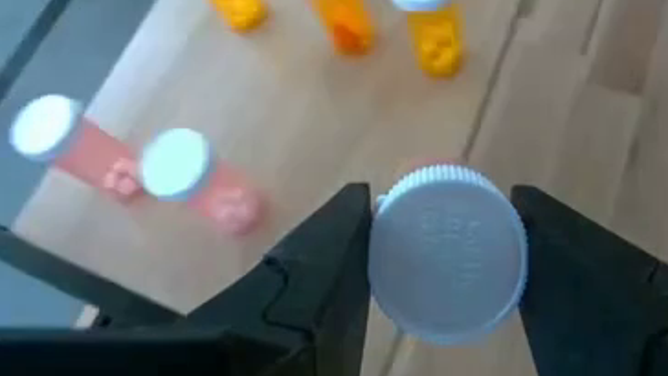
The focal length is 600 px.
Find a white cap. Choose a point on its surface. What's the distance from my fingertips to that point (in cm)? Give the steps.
Where the fingertips would meet: at (451, 215), depth ~ 11.0 cm
White cap: at (448, 243), depth ~ 9.1 cm
Ahead = object depth - fingertip depth = 9.1 - 11.0 = -1.9 cm
Right of the fingertips ~ -0.2 cm
Down from the fingertips ~ 0.1 cm
Distance = sqrt(ahead**2 + right**2 + down**2) = sqrt((-1.9)**2 + (-0.2)**2 + 0.1**2) = 1.9 cm
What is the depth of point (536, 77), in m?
0.43
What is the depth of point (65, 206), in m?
0.29
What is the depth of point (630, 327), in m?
0.06
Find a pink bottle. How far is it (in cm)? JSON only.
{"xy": [186, 176], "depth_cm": 20.9}
